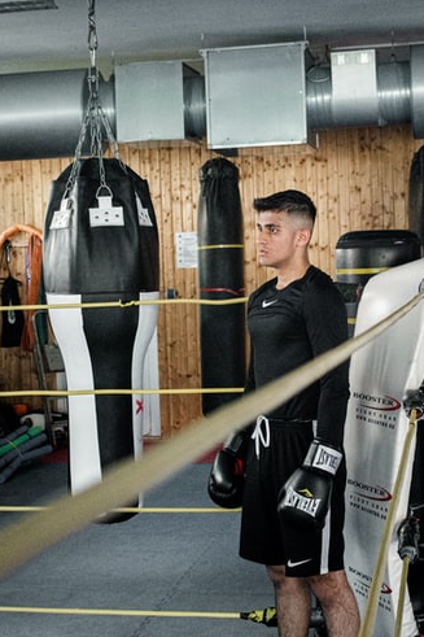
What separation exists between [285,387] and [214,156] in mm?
7237

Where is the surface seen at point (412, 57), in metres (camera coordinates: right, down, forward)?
(1.18, -1.53, 5.82)

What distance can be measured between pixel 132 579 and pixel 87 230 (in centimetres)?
189

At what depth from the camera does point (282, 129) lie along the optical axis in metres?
5.88

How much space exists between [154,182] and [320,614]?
5.49 metres

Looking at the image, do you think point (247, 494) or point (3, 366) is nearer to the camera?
point (247, 494)

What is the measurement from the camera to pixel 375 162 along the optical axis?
788 centimetres

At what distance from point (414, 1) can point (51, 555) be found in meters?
3.77

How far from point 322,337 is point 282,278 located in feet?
0.88

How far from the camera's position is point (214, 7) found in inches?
225

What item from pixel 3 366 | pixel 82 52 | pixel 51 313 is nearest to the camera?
pixel 51 313

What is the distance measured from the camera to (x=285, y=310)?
2.90m

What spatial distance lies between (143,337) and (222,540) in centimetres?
194

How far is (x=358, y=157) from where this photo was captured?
26.0ft

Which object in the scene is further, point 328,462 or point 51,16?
point 51,16

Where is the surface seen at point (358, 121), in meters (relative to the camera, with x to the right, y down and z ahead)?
(0.91, -1.22, 6.11)

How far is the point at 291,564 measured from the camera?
2788 millimetres

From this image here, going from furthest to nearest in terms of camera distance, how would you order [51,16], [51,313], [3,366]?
[3,366]
[51,16]
[51,313]

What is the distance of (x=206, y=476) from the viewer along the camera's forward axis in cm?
701

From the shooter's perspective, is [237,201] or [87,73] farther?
[237,201]

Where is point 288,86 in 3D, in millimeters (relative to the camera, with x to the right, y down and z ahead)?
(456, -1384, 5890)

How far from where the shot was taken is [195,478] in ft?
22.9

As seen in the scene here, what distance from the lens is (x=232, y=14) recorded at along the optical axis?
5.94 metres
